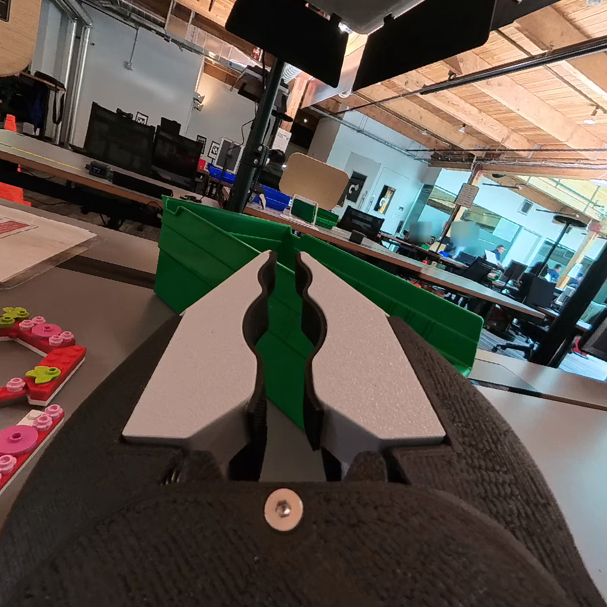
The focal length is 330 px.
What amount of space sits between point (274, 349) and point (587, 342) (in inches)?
55.44

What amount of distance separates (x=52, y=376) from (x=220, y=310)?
0.471ft

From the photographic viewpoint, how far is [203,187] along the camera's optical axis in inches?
138.81

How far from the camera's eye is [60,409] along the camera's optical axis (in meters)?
0.165

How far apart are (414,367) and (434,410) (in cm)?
1.2

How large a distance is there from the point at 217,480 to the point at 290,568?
0.061ft

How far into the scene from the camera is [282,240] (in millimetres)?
473

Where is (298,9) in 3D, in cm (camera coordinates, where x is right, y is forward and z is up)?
(-0.8, 41.9, 40.0)

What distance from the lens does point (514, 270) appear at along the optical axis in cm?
513.8

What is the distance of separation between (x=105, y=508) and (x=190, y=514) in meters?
0.016

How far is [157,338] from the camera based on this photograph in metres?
0.087

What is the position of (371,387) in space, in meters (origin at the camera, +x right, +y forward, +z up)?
(0.015, 0.076, -0.019)

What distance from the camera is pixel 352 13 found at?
420 millimetres

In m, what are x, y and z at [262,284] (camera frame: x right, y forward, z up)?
(-0.015, 0.113, 0.007)

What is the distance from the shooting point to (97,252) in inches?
15.08

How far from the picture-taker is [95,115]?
216.2 centimetres

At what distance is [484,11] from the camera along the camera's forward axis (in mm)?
282
